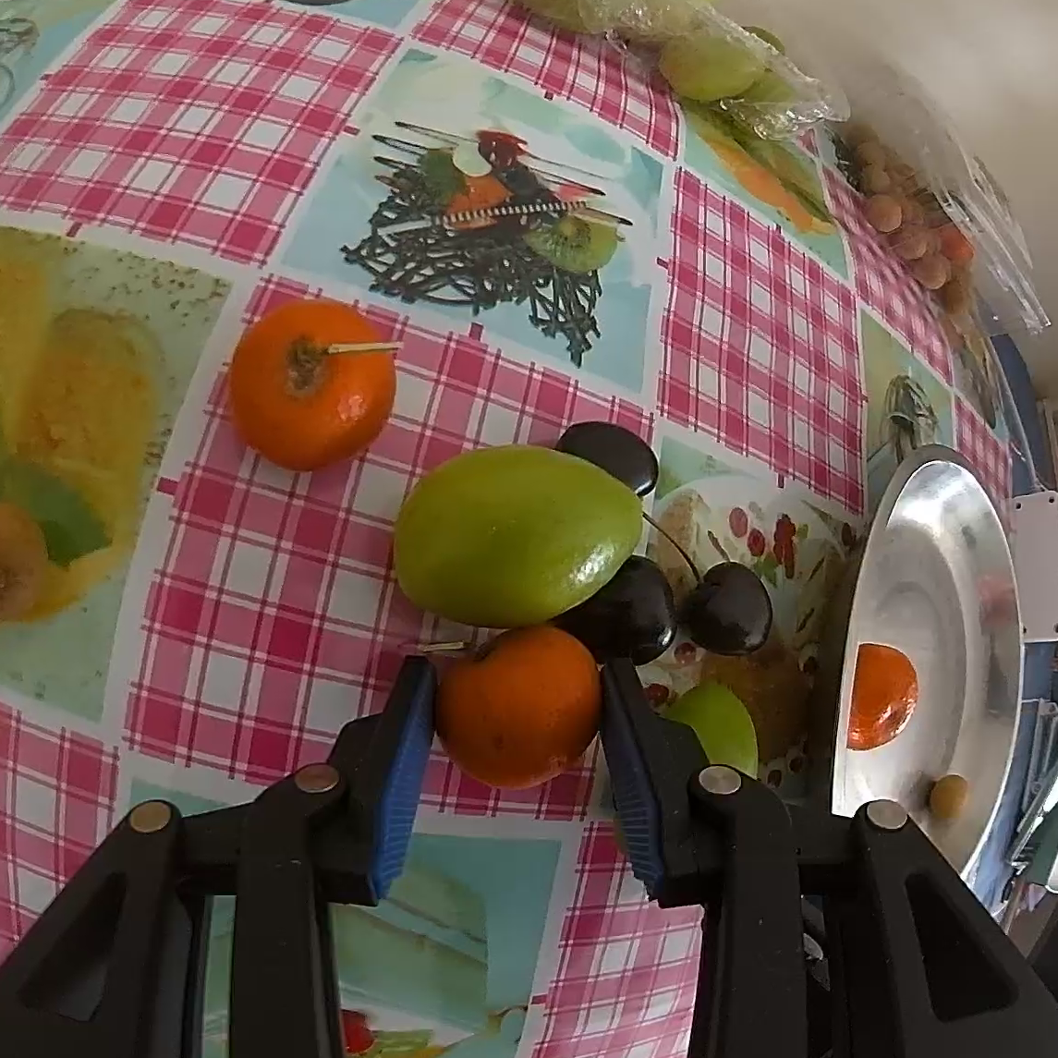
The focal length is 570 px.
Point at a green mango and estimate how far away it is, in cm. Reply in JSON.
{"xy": [508, 536], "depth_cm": 10.8}
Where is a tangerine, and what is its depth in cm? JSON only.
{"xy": [518, 708], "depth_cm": 10.4}
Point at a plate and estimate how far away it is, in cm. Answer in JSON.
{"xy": [929, 587], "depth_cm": 23.4}
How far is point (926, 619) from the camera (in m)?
0.231
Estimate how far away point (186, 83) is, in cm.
12.1
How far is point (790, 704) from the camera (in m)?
0.180
